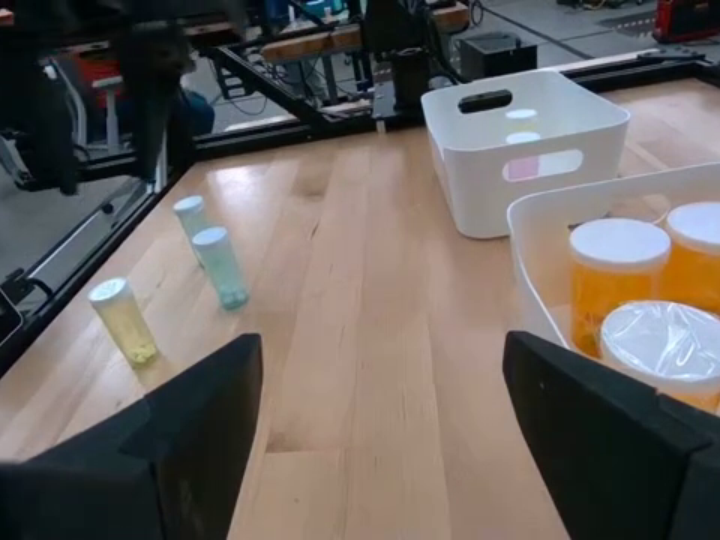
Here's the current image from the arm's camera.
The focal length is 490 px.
The surface at (558, 258) — depth in m?
=> 0.285 meters
Need depth of the surface at (284, 224) from the camera. [m]
=> 0.505 meters
At what distance from the camera does the surface at (441, 123) appear in m?
=> 0.516 meters
Give me the range from the camera to the surface at (432, 168). [m]
=> 0.557 meters
Taking depth into account, what's the distance between the surface at (432, 168) and the surface at (558, 258) in m?
=> 0.295 meters
Between the surface at (312, 290) and the surface at (443, 314), which is at greater depth?
=> the surface at (312, 290)
Would you say the surface at (593, 470) sits under 0.2 meters away from the camera?
=> yep
